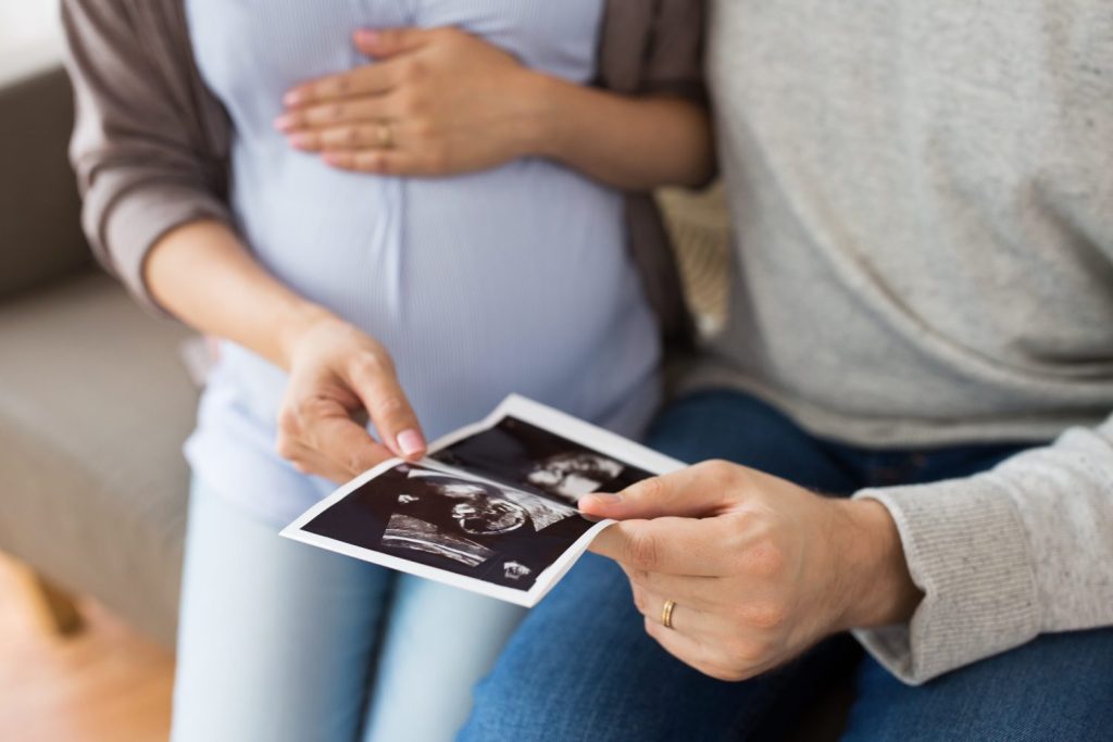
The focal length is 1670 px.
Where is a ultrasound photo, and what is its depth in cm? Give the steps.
Location: (483, 503)
Endpoints: (283, 533), (677, 463)
Apparent span = sqrt((677 - 283)^2 + (533 - 463)^2) = 400 px
Real span ≈ 15.5 cm
Distance = focal length * real span / apparent span = 1670 * 15.5 / 400 = 64.7 cm
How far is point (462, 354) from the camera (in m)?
0.78
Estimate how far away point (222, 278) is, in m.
0.77
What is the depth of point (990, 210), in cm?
74.5
